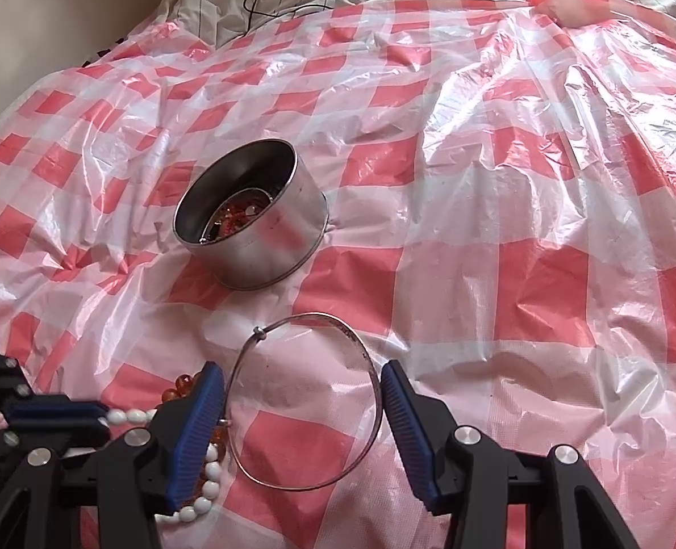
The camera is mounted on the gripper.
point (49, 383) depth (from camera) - 180 mm
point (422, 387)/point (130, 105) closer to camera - Point (422, 387)
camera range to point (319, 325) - 177 mm
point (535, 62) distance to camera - 262 mm
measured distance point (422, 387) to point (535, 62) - 331 mm
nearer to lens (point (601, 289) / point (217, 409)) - Point (217, 409)
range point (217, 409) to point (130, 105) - 505 mm
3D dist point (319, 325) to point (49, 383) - 205 mm
